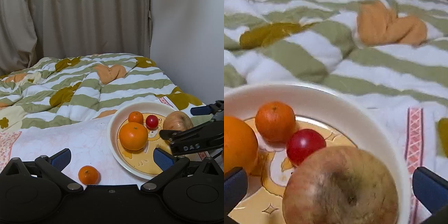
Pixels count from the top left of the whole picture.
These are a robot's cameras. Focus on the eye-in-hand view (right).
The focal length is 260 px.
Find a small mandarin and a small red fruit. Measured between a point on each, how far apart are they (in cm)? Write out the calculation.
Small mandarin: at (276, 120), depth: about 21.6 cm
Small red fruit: at (305, 143), depth: about 20.4 cm
Offset across the image: about 3.1 cm
Depth offset = 21.6 - 20.4 = 1.2 cm
Total distance = sqrt(offset across the image^2 + depth offset^2) = sqrt(3.1^2 + 1.2^2) = 3.3 cm
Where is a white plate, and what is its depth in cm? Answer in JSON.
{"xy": [290, 92], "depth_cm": 24.2}
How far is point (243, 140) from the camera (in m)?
0.183
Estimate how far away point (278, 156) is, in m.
0.221
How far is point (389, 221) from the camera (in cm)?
12.6
